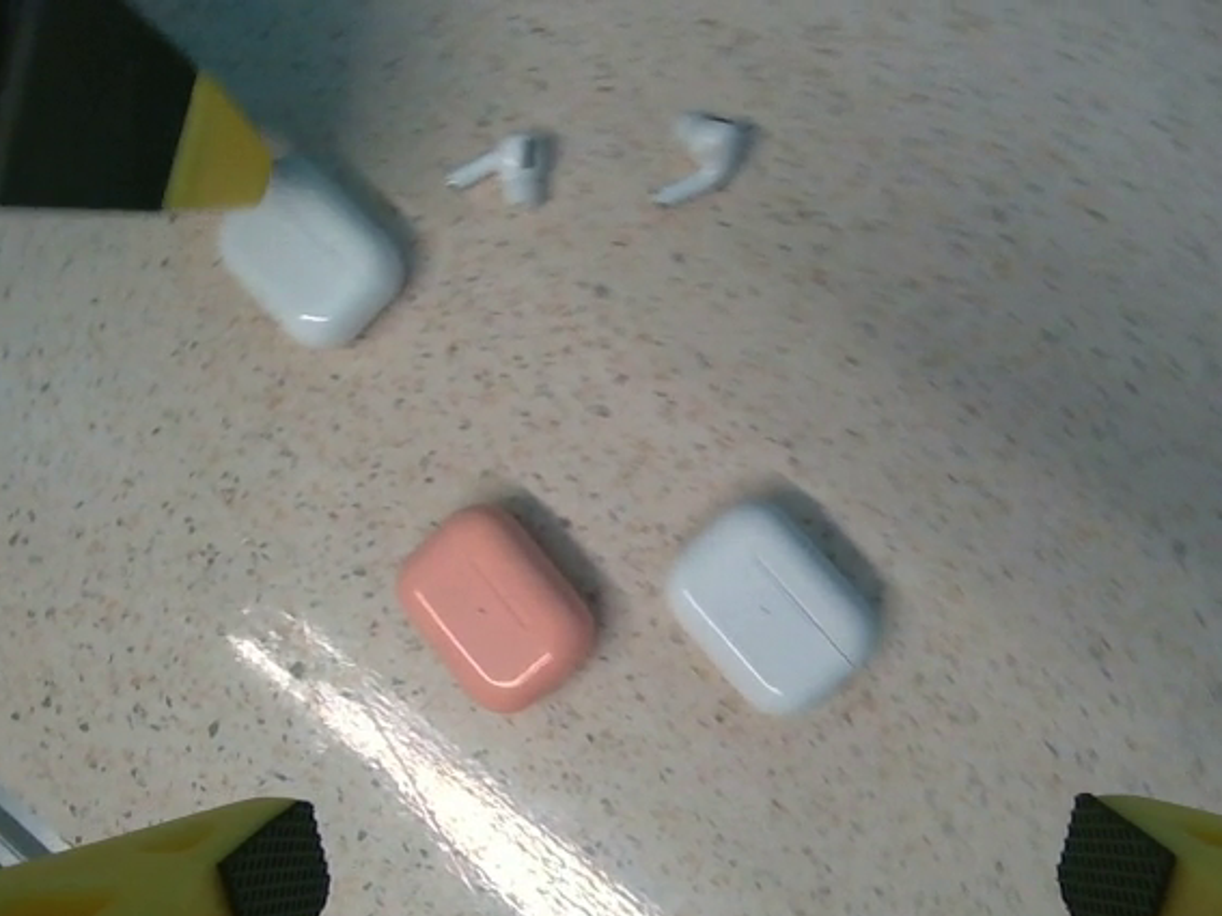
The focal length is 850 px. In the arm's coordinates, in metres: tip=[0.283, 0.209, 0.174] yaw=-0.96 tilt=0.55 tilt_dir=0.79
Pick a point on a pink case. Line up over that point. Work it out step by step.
Pink case: at (496, 606)
Where the gripper would land: (746, 693)
Error right in the picture ~ -0.071 m
Error up in the picture ~ 0.025 m
Picture right, in the arm's axes = (cos(yaw), sin(yaw)) = (cos(-0.96), sin(-0.96)) = (0.574, -0.819)
Picture up, in the arm's axes = (-sin(yaw), cos(yaw)) = (0.819, 0.574)
Move = error right * picture right + error up * picture up = -0.071 * (0.574, -0.819) + 0.025 * (0.819, 0.574) = (-0.020, 0.072) m
New position = tip + move = (0.283, 0.209) + (-0.020, 0.072) = (0.263, 0.281) m
Distance to move = sqrt((-0.020)**2 + 0.072**2) = 0.075 m
Already lined up (within 0.02 m)? 0.075 >= 0.02, so no
